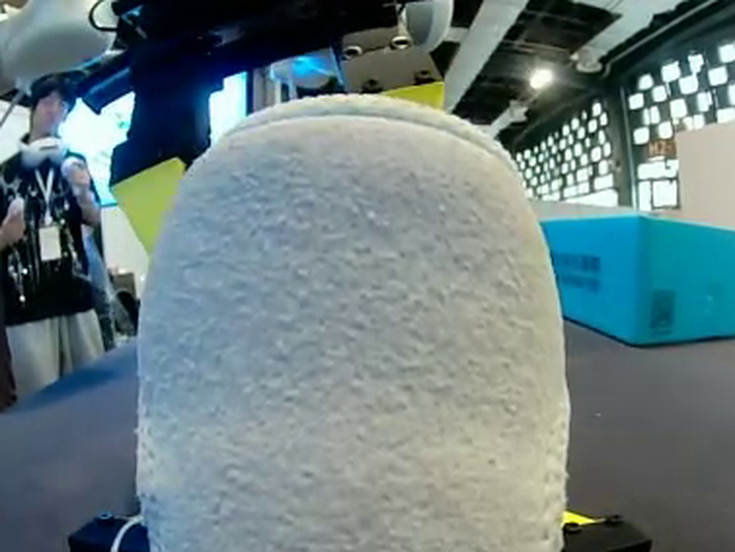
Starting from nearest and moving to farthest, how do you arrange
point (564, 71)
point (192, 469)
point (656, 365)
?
point (192, 469)
point (656, 365)
point (564, 71)

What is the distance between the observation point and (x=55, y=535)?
11.6 cm

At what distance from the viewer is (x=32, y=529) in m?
0.116

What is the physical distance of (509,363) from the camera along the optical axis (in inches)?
1.94

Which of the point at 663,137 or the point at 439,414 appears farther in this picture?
the point at 663,137

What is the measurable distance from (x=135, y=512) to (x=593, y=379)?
33.3 cm

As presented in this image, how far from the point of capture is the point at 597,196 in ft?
19.900

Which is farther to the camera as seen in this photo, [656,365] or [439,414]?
[656,365]

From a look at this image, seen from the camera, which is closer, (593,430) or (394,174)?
(394,174)

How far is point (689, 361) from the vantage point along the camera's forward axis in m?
0.307

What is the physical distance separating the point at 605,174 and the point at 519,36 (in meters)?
2.624

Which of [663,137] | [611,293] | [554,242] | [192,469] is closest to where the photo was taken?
[192,469]

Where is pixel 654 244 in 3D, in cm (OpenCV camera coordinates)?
(30.4, -4.7, 36.2)

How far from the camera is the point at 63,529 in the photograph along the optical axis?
122 mm

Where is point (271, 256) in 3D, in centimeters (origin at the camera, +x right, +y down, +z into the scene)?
(-1.2, -0.3, 5.0)

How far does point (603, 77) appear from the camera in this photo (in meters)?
5.539

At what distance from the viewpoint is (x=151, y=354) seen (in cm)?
5.1

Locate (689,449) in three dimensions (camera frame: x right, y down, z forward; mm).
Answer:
(184, 88, 164)

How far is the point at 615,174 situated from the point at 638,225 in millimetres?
6737

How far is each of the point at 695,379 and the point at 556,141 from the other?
24.649ft

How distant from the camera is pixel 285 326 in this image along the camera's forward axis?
4.8 cm

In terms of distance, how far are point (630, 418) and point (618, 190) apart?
22.493 ft

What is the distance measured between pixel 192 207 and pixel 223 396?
0.087 ft
